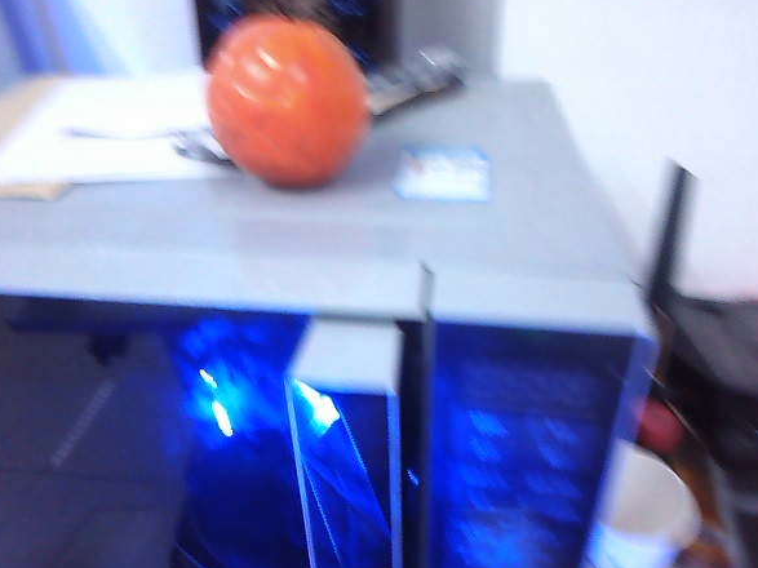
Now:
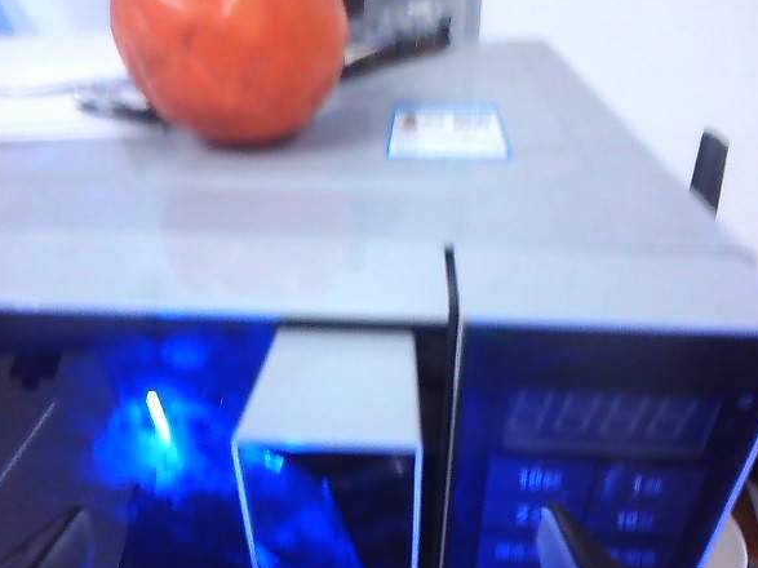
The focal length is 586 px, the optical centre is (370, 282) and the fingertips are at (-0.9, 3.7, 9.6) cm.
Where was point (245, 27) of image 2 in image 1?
[298, 116]
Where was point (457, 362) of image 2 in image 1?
[431, 345]
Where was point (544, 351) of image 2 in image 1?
[487, 341]
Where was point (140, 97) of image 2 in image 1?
[223, 151]
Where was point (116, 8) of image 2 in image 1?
[210, 98]
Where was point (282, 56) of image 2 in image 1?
[323, 132]
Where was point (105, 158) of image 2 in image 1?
[195, 194]
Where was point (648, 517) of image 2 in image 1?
[565, 456]
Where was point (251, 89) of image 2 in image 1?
[301, 155]
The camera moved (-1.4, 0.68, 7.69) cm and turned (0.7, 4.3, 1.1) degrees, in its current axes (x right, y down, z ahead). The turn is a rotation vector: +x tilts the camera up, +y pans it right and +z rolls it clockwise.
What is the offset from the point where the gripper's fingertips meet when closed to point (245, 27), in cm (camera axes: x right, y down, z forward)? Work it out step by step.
Same point in image 1: (298, 116)
Lens distortion: small
Without the rotation = (298, 116) rotated by (-0.7, -4.3, -1.1) degrees = (250, 124)
Parallax in y = 124 - 27 = 97 px
Pixels from centre = 124 - 282 = -158 px
Depth = (focal length * move down - pixels from centre * move ahead) / parallax = (586 * 0.68 - (-158) * 7.69) / 97 = (398.48 - (-1215.02)) / 97 = 1613.5 / 97 = 16.6 cm
Right of the camera = (x - centre x) * depth / focal length = (245 - 370) * 16.6 / 586 = -3.5 cm
Down from the camera = (y - centre y) * depth / focal length = (27 - 282) * 16.6 / 586 = -7.2 cm
Offset = (right, down, depth) - fingertips = (-3.5, -7.2, 16.6) - (-0.9, 3.7, 9.6) = (-2.6, -10.9, 7.0) cm
Would closing now pinch that exact spot? no
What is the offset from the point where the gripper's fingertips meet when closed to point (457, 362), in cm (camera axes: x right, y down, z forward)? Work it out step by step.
Same point in image 1: (431, 345)
Lens distortion: small
Without the rotation = (431, 345) rotated by (-0.7, -4.3, -1.1) degrees = (388, 351)
Parallax in x = 388 - 457 = -69 px
Pixels from centre = 388 - 370 = 18 px
Depth = (focal length * move right - pixels from centre * move ahead) / parallax = (586 * (-1.4) - 18 * 7.69) / (-69) = (-820.4 - 138.42) / (-69) = -958.82 / (-69) = 13.9 cm
Right of the camera = (x - centre x) * depth / focal length = (457 - 370) * 13.9 / 586 = 2.1 cm
Down from the camera = (y - centre y) * depth / focal length = (362 - 282) * 13.9 / 586 = 1.9 cm
Offset = (right, down, depth) - fingertips = (2.1, 1.9, 13.9) - (-0.9, 3.7, 9.6) = (3.0, -1.8, 4.3) cm
Would closing now pinch that exact spot? no
